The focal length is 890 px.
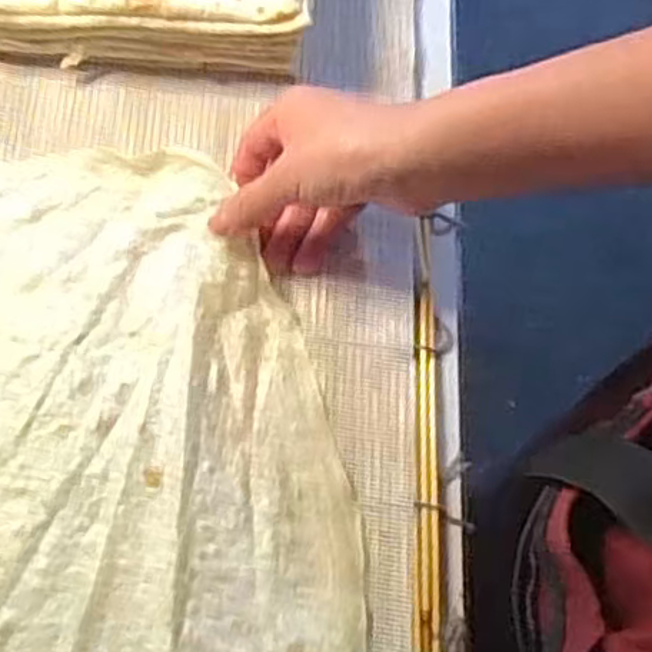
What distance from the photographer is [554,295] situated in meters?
1.491

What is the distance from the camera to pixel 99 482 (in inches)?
17.93

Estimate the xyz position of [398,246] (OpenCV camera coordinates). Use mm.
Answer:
(40, -47, 522)

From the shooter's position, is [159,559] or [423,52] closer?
[159,559]

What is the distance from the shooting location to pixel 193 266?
496 mm

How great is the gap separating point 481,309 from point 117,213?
3.480 feet

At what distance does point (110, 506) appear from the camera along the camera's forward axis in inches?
17.72

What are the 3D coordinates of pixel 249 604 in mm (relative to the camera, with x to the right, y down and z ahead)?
(-39, 136, 449)

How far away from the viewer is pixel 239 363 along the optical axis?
1.595 feet

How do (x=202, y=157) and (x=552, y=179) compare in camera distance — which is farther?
(x=202, y=157)

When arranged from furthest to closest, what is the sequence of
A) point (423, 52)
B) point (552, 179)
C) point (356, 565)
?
point (423, 52), point (356, 565), point (552, 179)

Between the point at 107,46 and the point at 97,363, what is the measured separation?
19.8 centimetres

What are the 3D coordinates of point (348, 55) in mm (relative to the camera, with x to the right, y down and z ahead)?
(13, -175, 567)

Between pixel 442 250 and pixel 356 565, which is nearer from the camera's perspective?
pixel 356 565

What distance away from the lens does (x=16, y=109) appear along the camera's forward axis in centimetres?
52.4

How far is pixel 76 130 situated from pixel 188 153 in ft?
0.252

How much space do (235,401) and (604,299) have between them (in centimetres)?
111.7

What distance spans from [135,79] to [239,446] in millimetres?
242

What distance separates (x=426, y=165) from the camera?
1.362ft

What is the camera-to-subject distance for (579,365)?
58.45 inches

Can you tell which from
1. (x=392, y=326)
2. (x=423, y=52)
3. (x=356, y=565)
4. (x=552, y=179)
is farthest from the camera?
(x=423, y=52)

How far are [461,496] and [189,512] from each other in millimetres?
143

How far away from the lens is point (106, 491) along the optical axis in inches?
17.86
